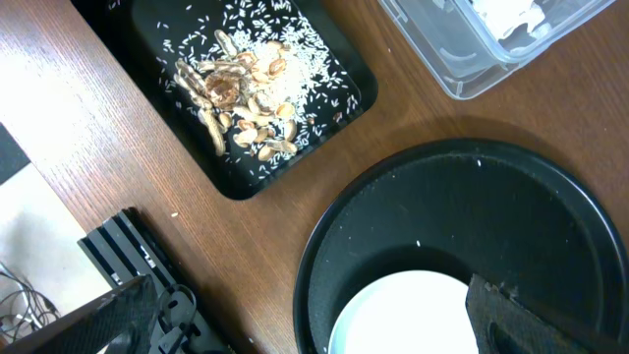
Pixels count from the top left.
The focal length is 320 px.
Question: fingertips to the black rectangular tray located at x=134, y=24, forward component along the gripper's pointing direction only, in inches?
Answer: 12.0 in.

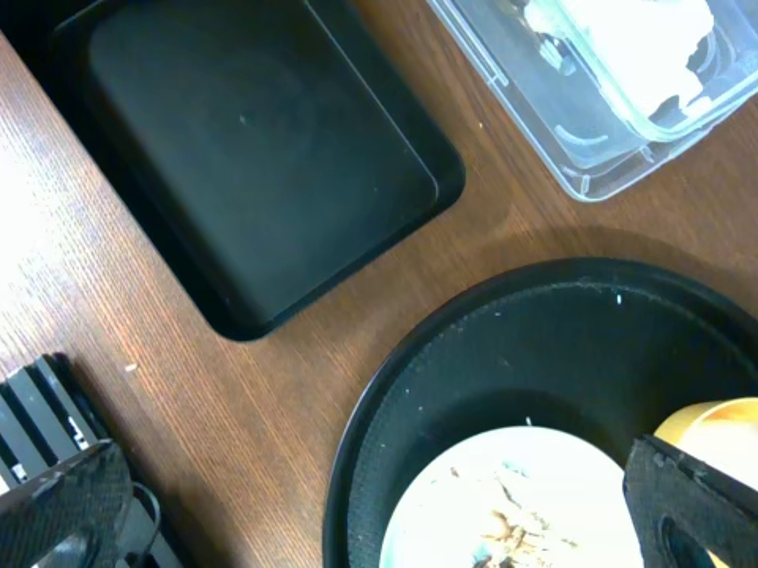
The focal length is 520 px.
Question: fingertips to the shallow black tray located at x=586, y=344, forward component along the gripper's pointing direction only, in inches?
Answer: 9.4 in.

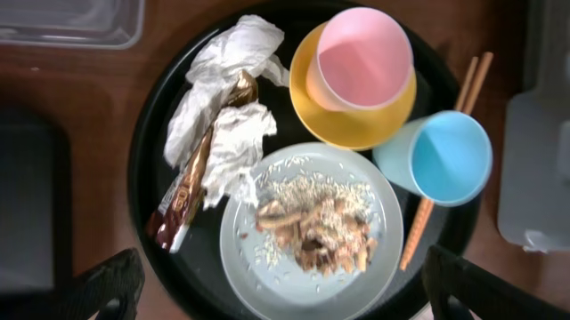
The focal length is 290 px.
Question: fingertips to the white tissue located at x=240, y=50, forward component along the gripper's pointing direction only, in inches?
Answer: 8.4 in.

